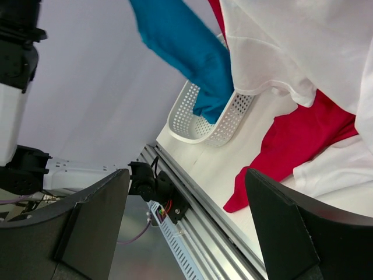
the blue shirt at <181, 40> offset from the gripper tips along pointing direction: 41.6 cm
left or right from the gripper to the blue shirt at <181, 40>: left
